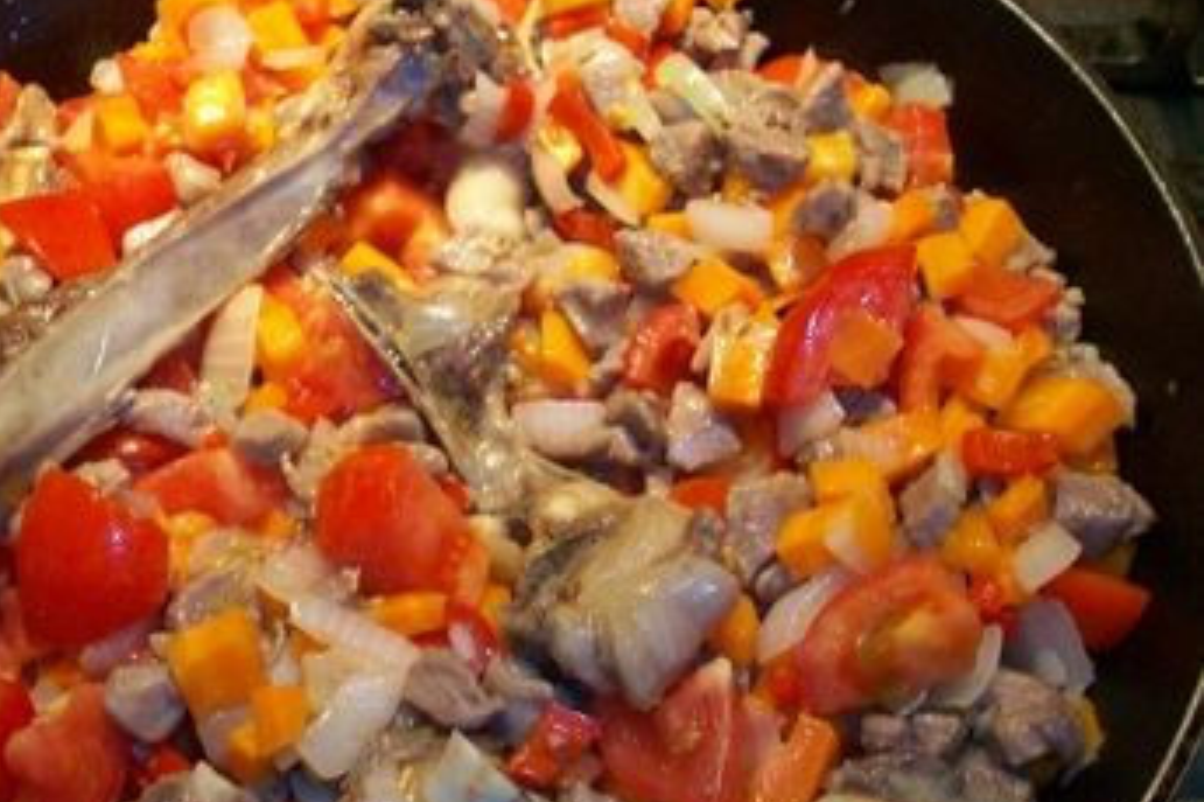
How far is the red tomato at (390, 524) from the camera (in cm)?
29.8
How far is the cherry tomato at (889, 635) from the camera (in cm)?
28.4
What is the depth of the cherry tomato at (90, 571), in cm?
30.1
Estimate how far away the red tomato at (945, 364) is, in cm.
31.7
